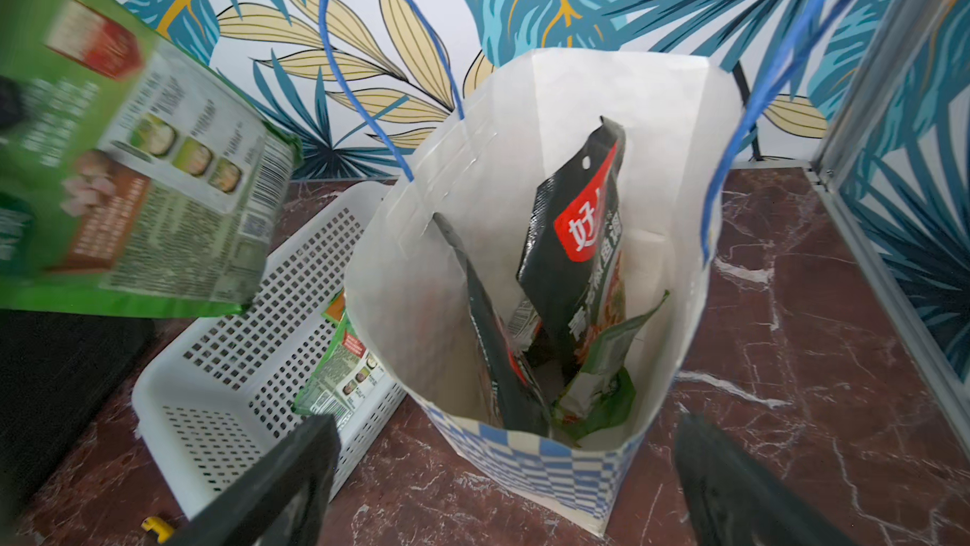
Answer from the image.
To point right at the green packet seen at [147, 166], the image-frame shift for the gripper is up.
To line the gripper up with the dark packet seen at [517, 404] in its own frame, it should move 1 centimeter right and 7 centimeters down.
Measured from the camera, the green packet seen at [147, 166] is 17 centimeters away.
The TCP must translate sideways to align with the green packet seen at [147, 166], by 17 centimeters left.
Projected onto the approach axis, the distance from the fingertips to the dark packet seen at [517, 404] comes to 7 centimeters.
